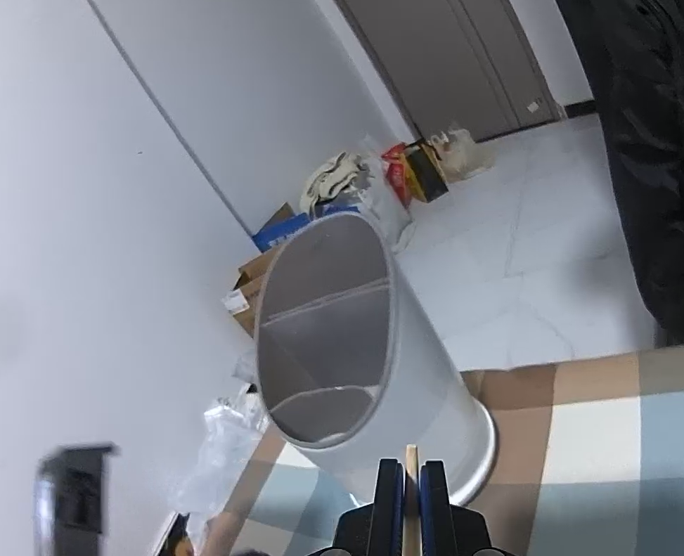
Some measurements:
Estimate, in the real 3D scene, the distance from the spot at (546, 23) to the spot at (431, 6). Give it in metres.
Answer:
0.6
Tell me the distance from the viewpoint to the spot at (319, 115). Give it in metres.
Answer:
2.0
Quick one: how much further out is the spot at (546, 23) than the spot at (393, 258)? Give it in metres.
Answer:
1.6
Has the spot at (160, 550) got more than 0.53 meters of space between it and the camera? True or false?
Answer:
true
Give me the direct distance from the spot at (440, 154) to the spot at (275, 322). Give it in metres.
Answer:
1.8
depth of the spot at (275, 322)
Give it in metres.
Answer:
0.3
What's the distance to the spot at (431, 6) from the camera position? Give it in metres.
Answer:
2.0
